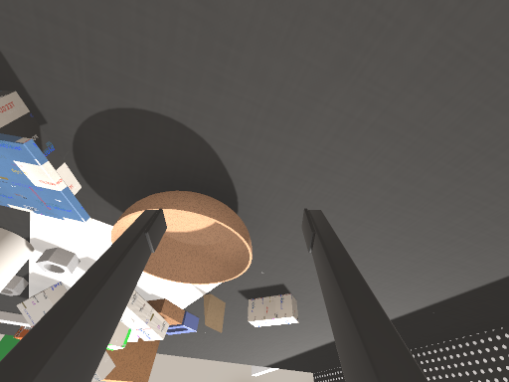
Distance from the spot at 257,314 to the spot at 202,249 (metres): 0.187
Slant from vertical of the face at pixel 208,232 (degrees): 90
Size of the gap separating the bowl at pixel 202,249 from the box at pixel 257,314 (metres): 0.164
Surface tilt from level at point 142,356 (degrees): 90
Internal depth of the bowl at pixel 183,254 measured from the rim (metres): 0.040
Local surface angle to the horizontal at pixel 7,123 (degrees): 90
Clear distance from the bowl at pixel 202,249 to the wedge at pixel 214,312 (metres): 0.142
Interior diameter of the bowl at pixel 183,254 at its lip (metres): 0.130
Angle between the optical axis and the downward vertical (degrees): 43
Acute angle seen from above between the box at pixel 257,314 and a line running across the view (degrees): 24
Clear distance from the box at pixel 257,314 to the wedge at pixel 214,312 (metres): 0.050
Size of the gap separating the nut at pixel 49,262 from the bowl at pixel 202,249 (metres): 0.137
